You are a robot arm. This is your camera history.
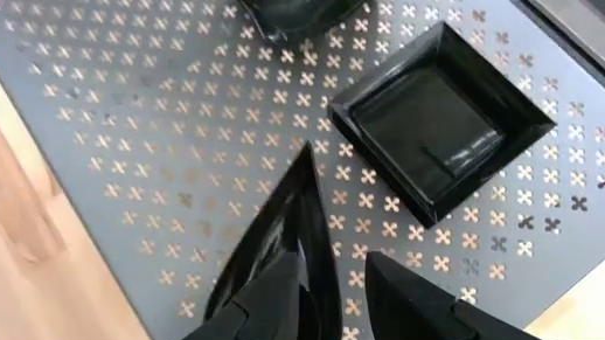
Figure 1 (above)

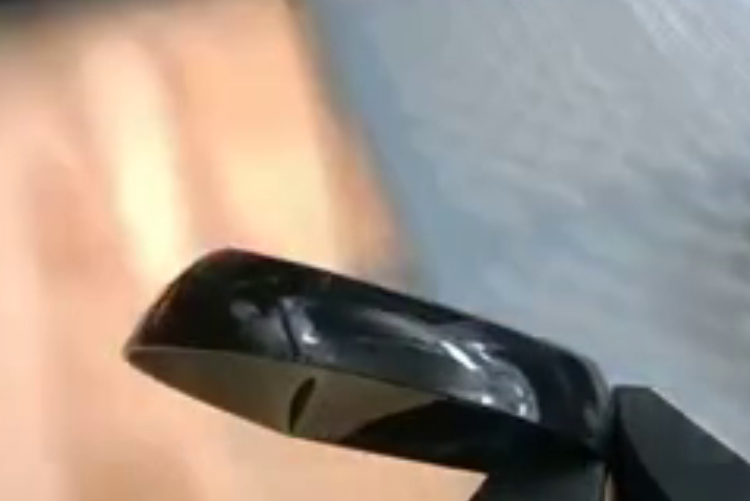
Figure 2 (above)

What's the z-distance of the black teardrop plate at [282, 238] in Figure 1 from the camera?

around 14.9 cm

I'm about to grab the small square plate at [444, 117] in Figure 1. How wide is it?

around 6.3 cm

